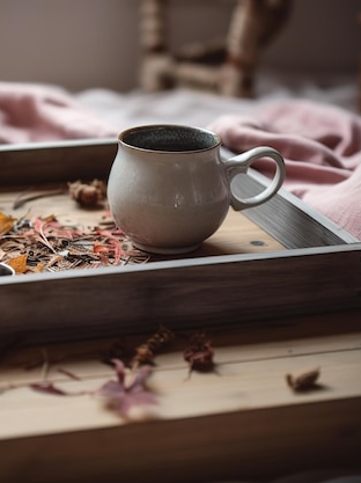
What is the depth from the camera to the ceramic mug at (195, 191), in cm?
95.8
